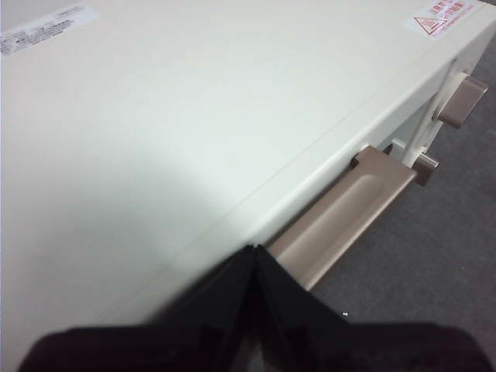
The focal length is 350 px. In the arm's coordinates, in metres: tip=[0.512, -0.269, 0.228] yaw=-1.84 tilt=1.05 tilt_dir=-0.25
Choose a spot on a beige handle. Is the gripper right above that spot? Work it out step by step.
Beige handle: pixel (341, 213)
Going straight down, the gripper lands at: (256, 271)
Error right in the picture ≈ 0.036 m
Error up in the picture ≈ 0.032 m
Picture right, in the arm's axes = (cos(yaw), sin(yaw)) = (cos(-1.84), sin(-1.84)) = (-0.266, -0.964)
Picture up, in the arm's axes = (-sin(yaw), cos(yaw)) = (0.964, -0.266)
Move = error right * picture right + error up * picture up = 0.036 * (-0.266, -0.964) + 0.032 * (0.964, -0.266) = (0.021, -0.043) m
Target = tip + move = (0.512, -0.269) + (0.021, -0.043) = (0.533, -0.312) m
Distance to move = sqrt(0.021^2 + (-0.043)^2) = 0.048 m
Lined up (within 0.02 m)? 0.048 >= 0.02, so no
